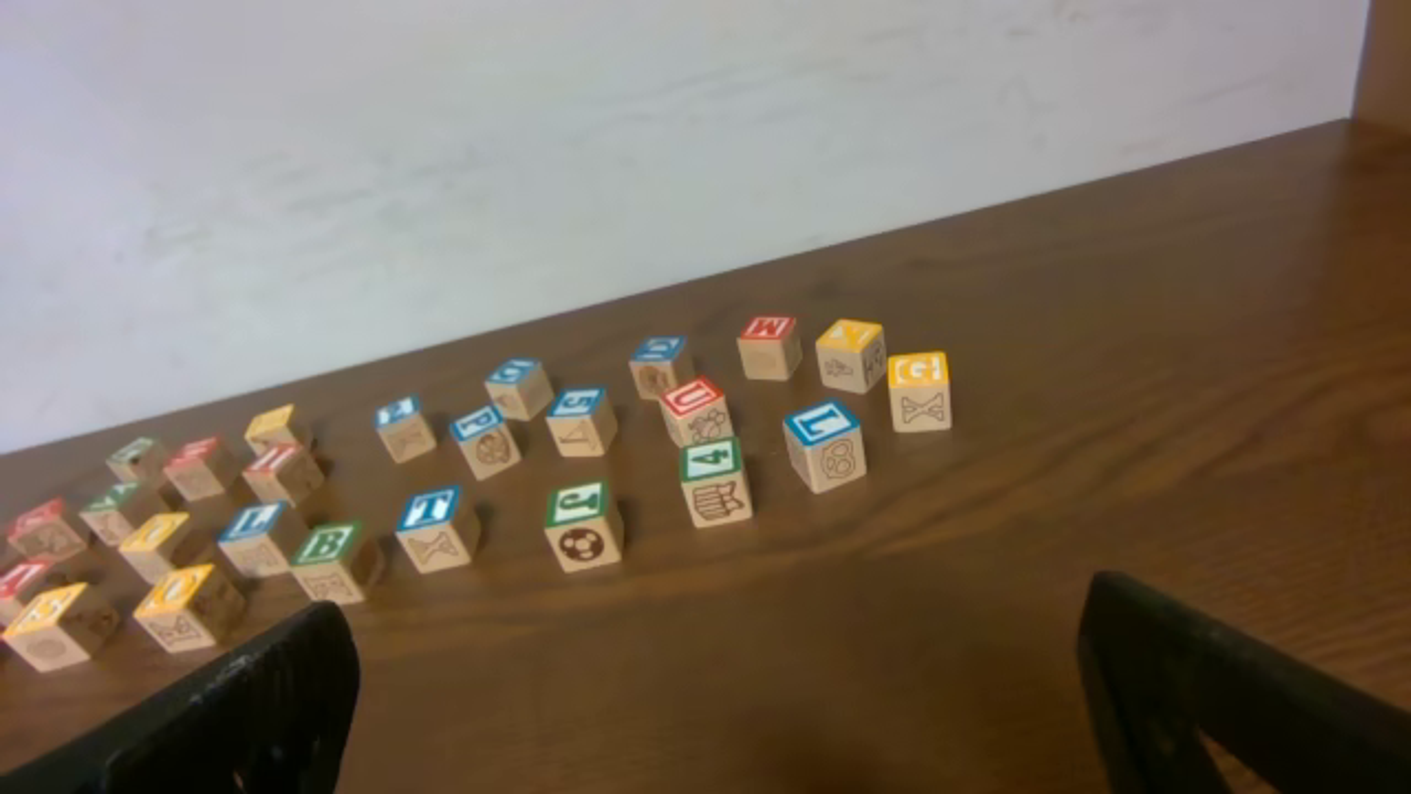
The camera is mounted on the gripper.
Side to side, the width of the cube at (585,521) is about 3.6 cm.
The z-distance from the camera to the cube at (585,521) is 33.7 cm.
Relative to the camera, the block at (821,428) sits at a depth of 35.0 cm.
